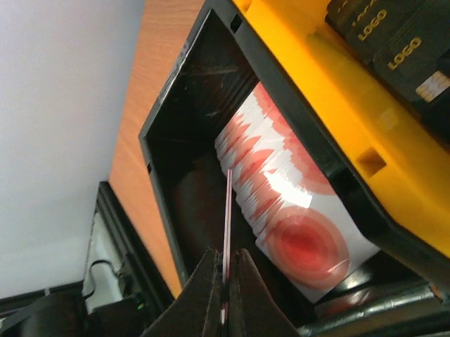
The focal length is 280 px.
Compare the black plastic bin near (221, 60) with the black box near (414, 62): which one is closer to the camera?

The black box

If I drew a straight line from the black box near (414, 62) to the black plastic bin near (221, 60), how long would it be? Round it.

10 cm

